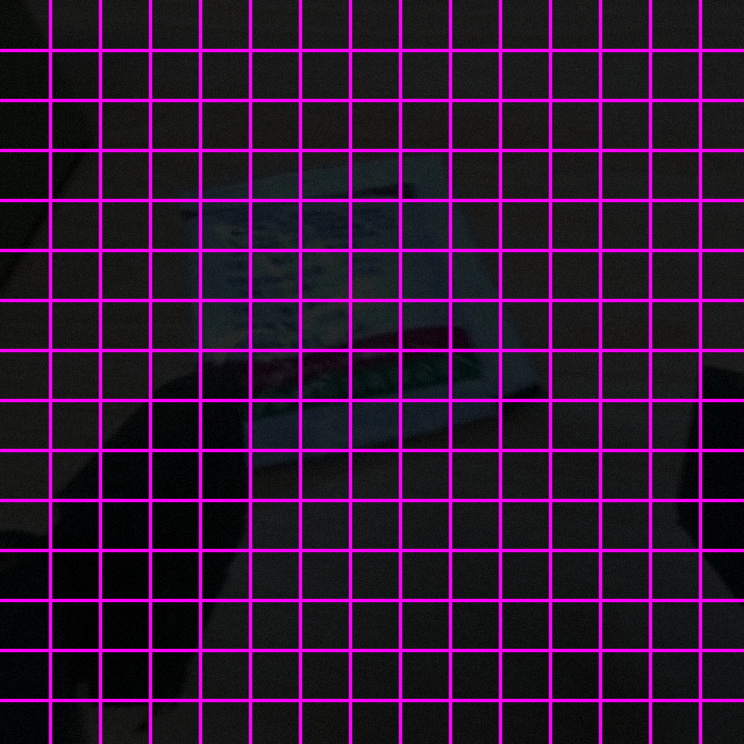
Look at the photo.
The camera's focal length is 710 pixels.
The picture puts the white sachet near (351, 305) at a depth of 6.2 inches.
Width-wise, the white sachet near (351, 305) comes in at 2.7 inches.
